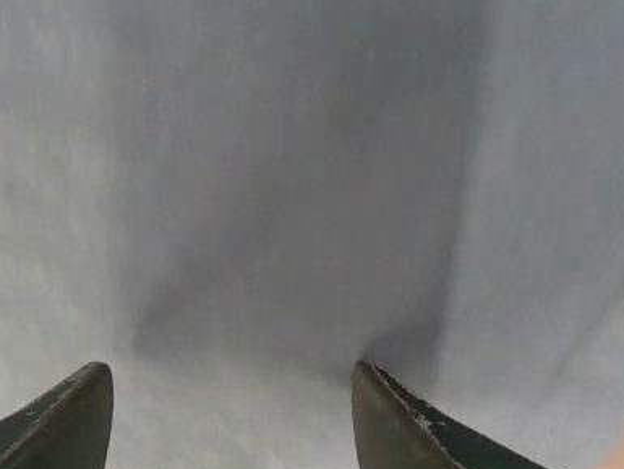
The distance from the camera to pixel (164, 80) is 0.127 meters.
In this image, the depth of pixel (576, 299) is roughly 0.142 meters.
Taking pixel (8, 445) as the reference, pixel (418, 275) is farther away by 0.056 meters.
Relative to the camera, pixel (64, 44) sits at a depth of 0.125 meters.
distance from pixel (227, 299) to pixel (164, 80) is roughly 0.051 meters
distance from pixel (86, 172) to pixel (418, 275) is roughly 0.076 meters
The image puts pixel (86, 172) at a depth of 0.136 meters.
